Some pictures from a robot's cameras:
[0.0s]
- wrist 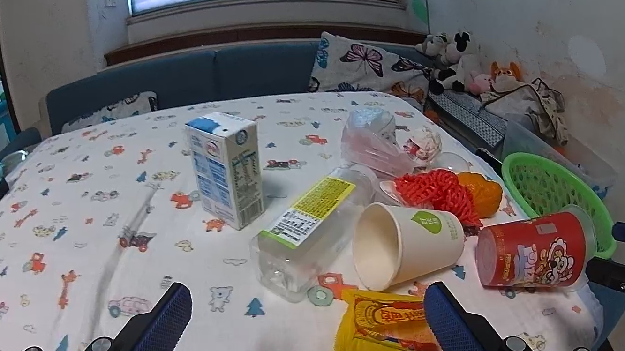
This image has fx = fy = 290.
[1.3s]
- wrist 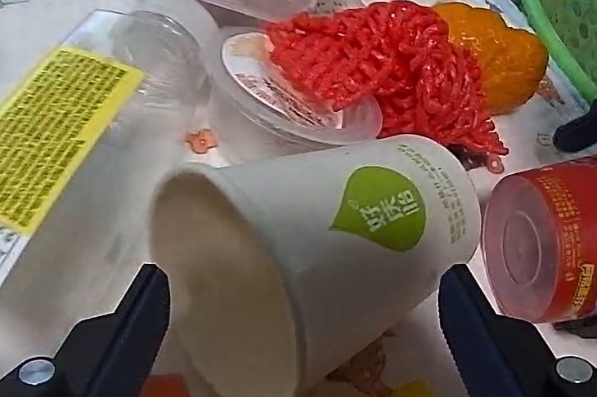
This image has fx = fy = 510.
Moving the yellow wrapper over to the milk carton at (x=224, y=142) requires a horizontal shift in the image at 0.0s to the left.
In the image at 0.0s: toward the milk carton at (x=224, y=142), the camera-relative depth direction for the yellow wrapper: farther
